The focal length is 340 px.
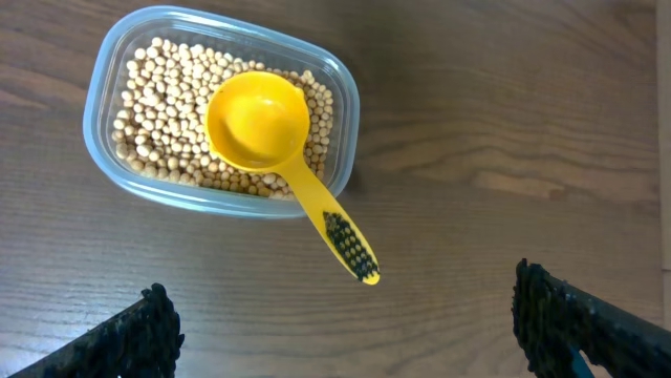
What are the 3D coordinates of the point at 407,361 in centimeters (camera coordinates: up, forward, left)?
(-15.6, 30.3, -6.7)

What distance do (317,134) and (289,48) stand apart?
6.1 centimetres

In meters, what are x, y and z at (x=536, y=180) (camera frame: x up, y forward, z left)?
(0.008, 0.373, -0.225)

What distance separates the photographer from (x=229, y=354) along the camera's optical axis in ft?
0.85

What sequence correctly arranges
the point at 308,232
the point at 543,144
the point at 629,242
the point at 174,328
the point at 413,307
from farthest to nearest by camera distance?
1. the point at 629,242
2. the point at 543,144
3. the point at 413,307
4. the point at 308,232
5. the point at 174,328

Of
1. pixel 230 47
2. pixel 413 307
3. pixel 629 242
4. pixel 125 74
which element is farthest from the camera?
pixel 629 242

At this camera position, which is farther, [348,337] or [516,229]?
[516,229]

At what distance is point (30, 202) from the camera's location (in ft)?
0.77

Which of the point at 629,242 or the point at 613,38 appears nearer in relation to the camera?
the point at 629,242

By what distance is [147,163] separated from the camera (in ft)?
0.68

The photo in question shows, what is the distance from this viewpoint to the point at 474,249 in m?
0.34

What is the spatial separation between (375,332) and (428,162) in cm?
16.5

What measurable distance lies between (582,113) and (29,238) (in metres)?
0.55

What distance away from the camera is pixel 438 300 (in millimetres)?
319

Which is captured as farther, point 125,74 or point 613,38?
point 613,38

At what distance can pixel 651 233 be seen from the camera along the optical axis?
42.3 centimetres

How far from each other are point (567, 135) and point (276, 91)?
1.170 feet

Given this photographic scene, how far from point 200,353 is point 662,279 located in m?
0.53

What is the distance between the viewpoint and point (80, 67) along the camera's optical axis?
25.0 centimetres

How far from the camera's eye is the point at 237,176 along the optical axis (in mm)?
229

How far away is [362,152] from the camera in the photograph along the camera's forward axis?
1.022 ft

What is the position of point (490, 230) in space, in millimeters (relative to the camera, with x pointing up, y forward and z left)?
(-44, 347, -162)

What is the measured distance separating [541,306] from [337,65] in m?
0.19
